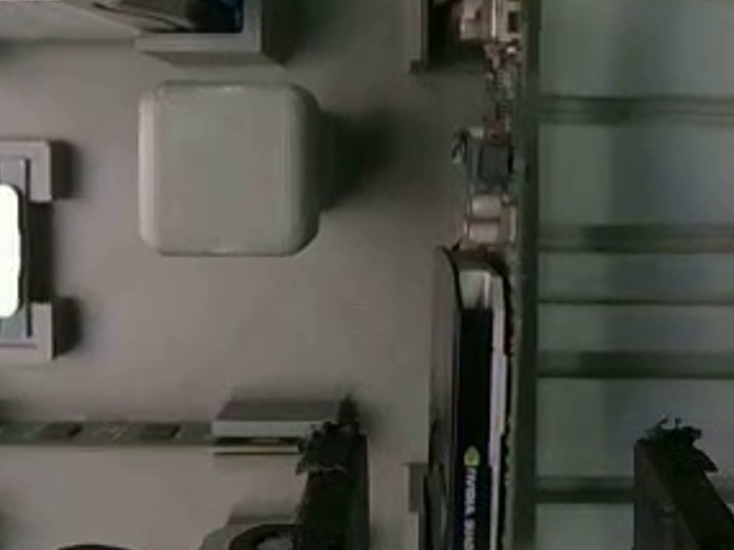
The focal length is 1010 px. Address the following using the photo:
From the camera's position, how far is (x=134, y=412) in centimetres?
32.0

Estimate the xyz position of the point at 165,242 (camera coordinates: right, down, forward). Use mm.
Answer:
(-33, -6, 170)

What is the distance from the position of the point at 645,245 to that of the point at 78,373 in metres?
0.178

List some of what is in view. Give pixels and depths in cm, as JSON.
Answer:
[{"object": "holder tray", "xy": [360, 312], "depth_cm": 31.3}, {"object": "grey post", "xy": [224, 168], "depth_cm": 16.8}, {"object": "gpu", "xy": [473, 425], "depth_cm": 23.8}]

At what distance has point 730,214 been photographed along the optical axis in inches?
12.01

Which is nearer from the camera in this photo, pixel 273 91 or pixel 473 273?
pixel 273 91

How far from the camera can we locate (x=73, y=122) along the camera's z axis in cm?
30.9

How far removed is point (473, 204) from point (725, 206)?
0.353 ft

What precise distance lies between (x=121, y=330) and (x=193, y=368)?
0.081 feet

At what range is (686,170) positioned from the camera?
30.4 cm

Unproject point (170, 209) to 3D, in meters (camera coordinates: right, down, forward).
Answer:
(-0.032, -0.011, 0.169)

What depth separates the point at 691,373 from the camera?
1.027 ft

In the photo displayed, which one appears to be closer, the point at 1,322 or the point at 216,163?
the point at 216,163

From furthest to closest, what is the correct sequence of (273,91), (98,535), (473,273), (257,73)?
(98,535)
(257,73)
(473,273)
(273,91)

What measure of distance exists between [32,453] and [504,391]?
14.2 centimetres

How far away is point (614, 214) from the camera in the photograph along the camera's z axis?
1.012 ft

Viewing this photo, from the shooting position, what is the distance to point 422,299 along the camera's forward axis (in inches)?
12.25

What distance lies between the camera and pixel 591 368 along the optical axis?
31.6 centimetres
